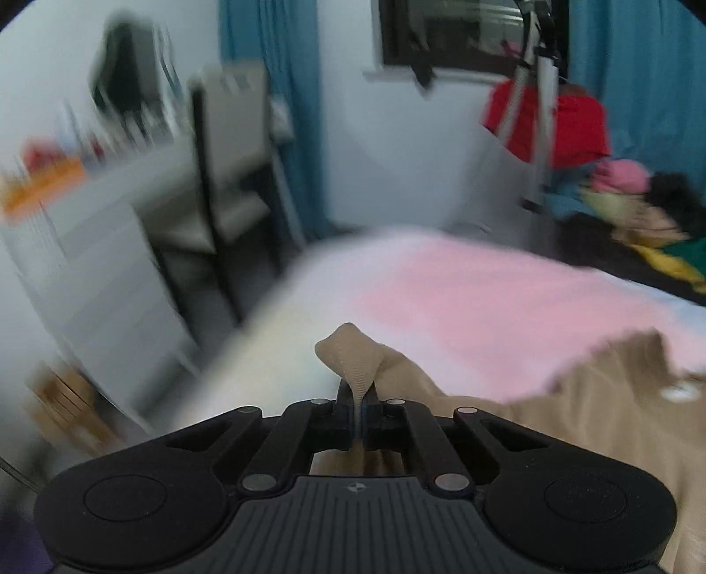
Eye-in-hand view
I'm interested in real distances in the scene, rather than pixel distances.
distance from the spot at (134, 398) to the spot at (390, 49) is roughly 156.4 centimeters
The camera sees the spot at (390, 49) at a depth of 101.6 centimeters.
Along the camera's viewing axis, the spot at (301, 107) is 120.7 centimeters out.
